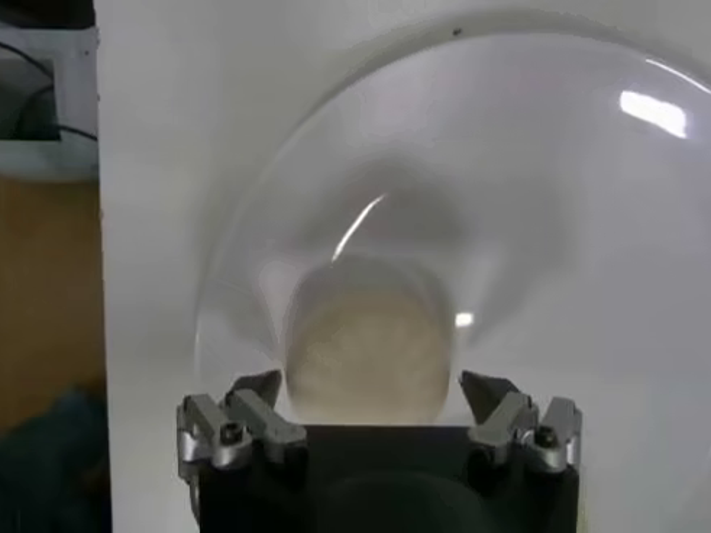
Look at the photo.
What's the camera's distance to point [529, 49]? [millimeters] 227 mm
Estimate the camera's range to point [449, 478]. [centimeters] 13.8 cm
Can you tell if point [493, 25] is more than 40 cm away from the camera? nope
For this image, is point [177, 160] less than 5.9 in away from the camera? nope
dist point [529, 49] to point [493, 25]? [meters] 0.027 m
